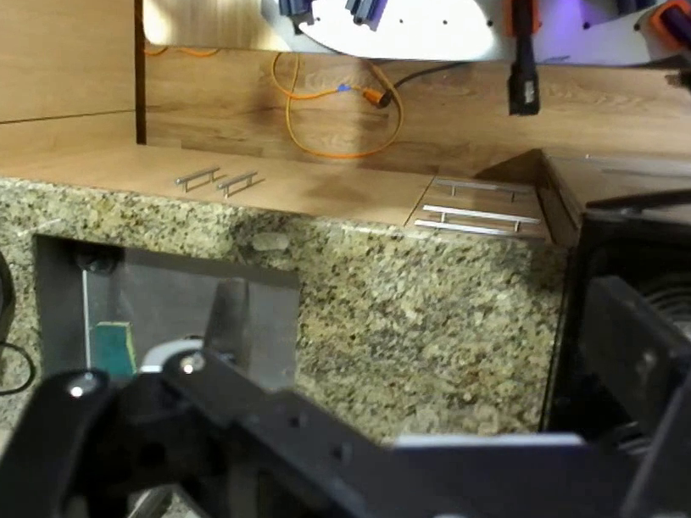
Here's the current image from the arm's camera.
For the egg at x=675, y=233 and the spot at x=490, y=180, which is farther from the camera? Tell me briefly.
This photo doesn't show any egg.
